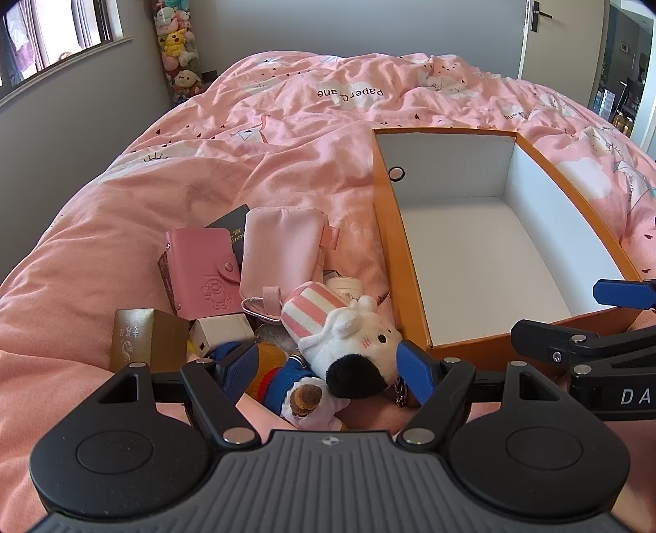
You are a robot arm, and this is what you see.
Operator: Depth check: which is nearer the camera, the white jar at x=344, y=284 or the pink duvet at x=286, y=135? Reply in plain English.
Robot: In the comparison between the white jar at x=344, y=284 and the pink duvet at x=286, y=135, the closer to the camera is the white jar.
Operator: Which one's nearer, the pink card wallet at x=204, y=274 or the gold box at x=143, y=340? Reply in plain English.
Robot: For the pink card wallet at x=204, y=274 versus the gold box at x=143, y=340, closer to the camera is the gold box.
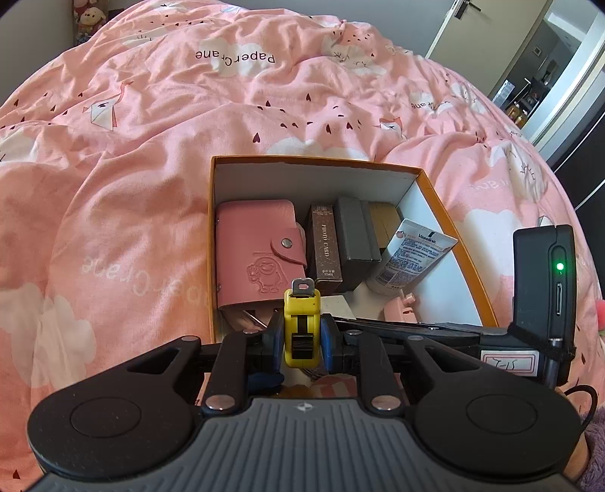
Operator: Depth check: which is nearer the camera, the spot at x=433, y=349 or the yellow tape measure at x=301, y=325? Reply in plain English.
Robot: In the comparison between the spot at x=433, y=349 and the yellow tape measure at x=301, y=325, the closer to the camera is the spot at x=433, y=349.
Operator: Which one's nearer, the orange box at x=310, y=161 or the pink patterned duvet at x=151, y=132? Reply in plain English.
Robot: For the orange box at x=310, y=161 versus the pink patterned duvet at x=151, y=132, closer to the camera is the orange box.
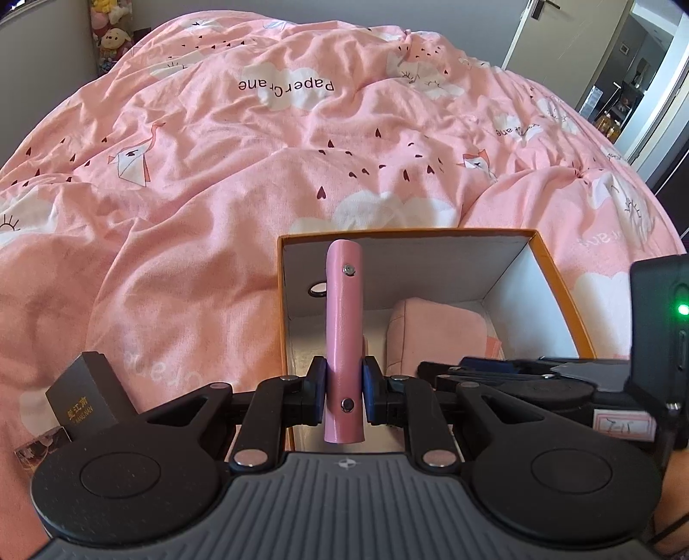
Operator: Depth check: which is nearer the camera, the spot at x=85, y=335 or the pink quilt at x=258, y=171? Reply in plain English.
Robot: In the comparison between the spot at x=85, y=335 and the pink quilt at x=258, y=171, the closer to the camera is the spot at x=85, y=335.
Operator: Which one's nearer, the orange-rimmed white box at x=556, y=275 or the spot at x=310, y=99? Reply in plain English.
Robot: For the orange-rimmed white box at x=556, y=275 versus the spot at x=310, y=99, closer to the camera is the orange-rimmed white box at x=556, y=275.
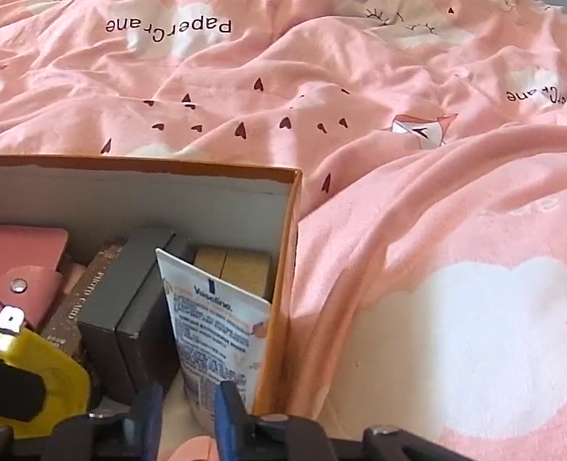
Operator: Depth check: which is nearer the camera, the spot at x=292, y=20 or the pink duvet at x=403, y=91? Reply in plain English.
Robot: In the comparison between the spot at x=292, y=20 and the pink duvet at x=403, y=91, the closer to the camera is the pink duvet at x=403, y=91.
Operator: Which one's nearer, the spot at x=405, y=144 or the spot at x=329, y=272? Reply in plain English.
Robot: For the spot at x=405, y=144 versus the spot at x=329, y=272, closer to the camera is the spot at x=329, y=272.
